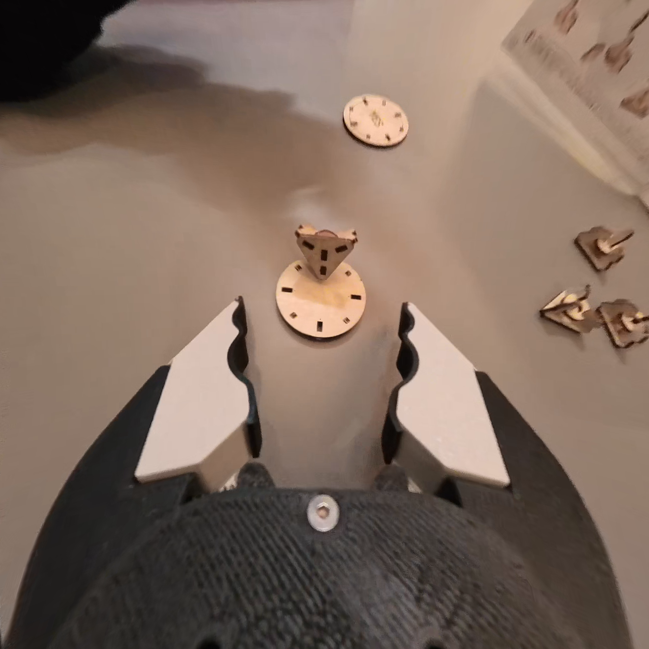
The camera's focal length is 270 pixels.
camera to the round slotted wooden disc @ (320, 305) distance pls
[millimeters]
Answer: about 159 mm
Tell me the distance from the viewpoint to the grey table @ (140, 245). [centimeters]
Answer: about 16.0 cm
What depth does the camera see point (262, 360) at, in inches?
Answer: about 5.9 in
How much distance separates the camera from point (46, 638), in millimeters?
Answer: about 40 mm
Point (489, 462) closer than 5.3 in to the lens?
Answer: yes
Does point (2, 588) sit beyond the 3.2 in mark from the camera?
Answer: yes
